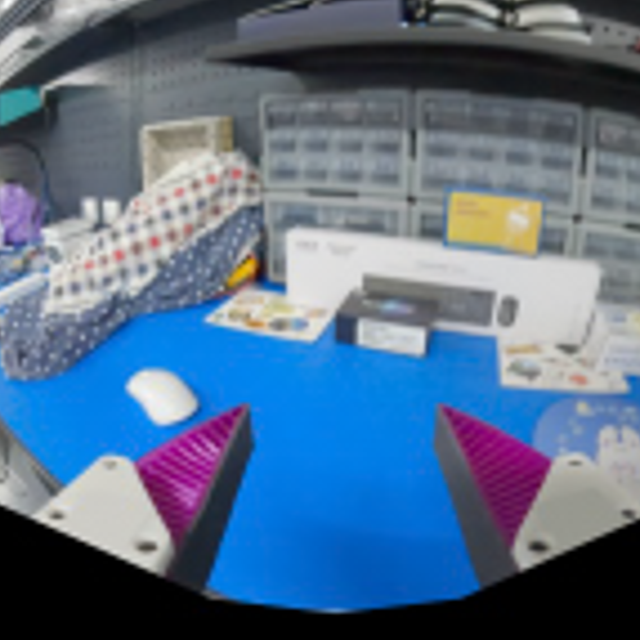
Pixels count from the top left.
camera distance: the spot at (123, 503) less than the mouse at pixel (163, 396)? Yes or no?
yes
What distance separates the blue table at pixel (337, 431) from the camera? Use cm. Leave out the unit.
43.9
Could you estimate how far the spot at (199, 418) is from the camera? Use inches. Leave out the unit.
18.0
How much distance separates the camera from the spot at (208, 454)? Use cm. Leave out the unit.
12.3
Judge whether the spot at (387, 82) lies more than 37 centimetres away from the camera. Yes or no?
yes
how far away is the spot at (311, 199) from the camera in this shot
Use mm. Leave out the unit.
690
